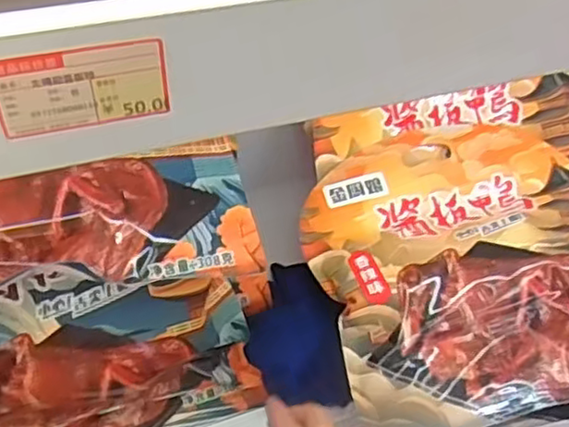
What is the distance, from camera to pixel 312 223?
0.643 m

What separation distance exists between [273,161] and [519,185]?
0.275m

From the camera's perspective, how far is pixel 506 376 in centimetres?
55.0

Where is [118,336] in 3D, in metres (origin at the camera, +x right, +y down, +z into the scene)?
(-0.131, 0.098, 0.527)

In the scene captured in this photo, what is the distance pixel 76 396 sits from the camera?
538 mm

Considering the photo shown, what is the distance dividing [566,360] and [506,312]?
0.209ft

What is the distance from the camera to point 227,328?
1.911 ft

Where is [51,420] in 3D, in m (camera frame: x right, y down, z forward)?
(-0.200, 0.177, 0.572)

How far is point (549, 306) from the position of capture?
584mm

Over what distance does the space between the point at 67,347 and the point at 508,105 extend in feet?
1.651

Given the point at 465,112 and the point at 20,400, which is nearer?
the point at 20,400

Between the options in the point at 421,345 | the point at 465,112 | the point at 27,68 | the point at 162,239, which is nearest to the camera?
the point at 27,68

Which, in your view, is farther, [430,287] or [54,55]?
[430,287]

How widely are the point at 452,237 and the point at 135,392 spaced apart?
0.313 metres

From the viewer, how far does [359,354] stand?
571 millimetres

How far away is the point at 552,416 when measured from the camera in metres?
0.532

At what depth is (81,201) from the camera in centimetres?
49.9

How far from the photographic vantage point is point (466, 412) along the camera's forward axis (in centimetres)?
52.7

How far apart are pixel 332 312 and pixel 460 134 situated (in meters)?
0.249

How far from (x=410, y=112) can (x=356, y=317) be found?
23.9 centimetres

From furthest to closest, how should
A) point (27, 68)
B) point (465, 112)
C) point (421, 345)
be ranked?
point (465, 112) → point (421, 345) → point (27, 68)

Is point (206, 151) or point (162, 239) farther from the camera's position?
point (206, 151)

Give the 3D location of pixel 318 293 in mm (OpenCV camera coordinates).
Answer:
(30, 72, 594)
